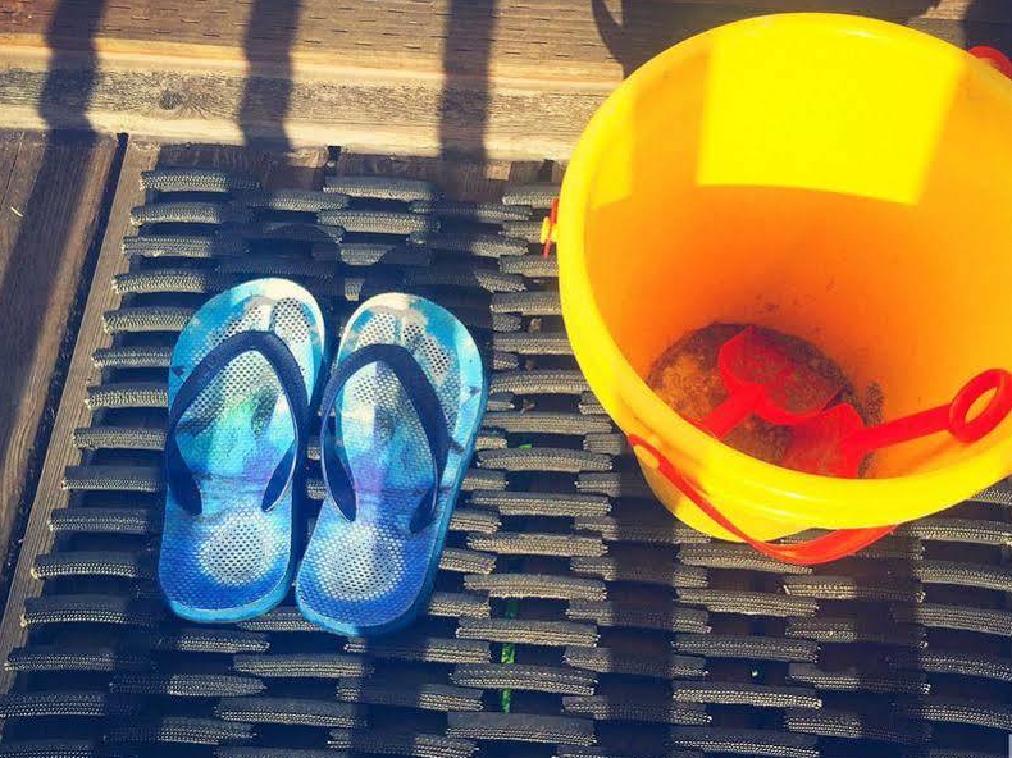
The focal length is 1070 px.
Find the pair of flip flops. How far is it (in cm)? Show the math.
Position in the image: (361, 455)
Edges: (236, 619), (395, 293)
Size in pixels = sqrt((395 - 236)^2 + (619 - 293)^2) = 363 px
Actual size: about 19.0 cm
Depth = focal length * actual size / size in pixels = 1070 * 19.0 / 363 = 56.0 cm
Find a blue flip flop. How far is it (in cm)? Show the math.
Position in the image: (391, 464)
Edges: (352, 635), (422, 297)
Size in pixels = sqrt((422 - 352)^2 + (635 - 297)^2) = 345 px
Actual size: about 18.0 cm
Depth = focal length * actual size / size in pixels = 1070 * 18.0 / 345 = 55.8 cm
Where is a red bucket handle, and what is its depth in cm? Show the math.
Position in the image: (775, 552)
Edges: (629, 442), (855, 552)
Size in pixels = sqrt((855 - 629)^2 + (552 - 442)^2) = 251 px
Actual size: about 10.5 cm
Depth = focal length * actual size / size in pixels = 1070 * 10.5 / 251 = 44.8 cm
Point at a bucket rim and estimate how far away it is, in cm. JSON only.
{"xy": [791, 482], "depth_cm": 37.2}
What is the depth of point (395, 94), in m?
0.613
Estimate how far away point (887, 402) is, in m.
0.537
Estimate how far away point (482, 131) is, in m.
0.608
